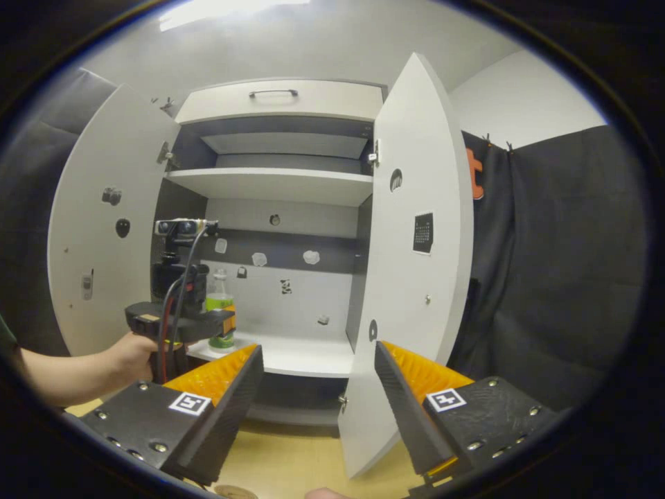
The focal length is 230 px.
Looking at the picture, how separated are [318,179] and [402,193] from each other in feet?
0.71

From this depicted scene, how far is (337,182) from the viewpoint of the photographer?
1.459ft

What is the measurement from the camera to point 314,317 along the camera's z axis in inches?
27.17

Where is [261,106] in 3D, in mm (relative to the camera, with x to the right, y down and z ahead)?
(-152, -369, 383)

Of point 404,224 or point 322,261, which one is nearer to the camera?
point 404,224

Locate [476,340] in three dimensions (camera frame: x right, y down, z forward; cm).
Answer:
(74.5, 51.4, 86.6)

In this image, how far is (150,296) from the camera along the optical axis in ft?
1.21

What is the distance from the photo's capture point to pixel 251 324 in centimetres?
65.0

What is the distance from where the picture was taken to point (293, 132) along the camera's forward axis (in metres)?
0.49

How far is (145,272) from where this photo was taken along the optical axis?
0.35 meters

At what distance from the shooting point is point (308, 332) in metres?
0.66

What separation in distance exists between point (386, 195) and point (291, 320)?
0.55 metres

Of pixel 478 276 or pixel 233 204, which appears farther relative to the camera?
pixel 478 276

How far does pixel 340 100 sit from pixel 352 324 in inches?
25.57

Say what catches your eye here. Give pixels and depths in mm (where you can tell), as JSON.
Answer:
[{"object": "round brown disc", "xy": [234, 492]}, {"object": "bottle", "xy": [219, 299], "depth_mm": 434}, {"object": "wooden tabletop", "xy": [288, 457]}]

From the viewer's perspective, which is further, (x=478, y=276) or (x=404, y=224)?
(x=478, y=276)

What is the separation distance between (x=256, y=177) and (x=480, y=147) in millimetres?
1073

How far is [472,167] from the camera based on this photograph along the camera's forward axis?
808 millimetres
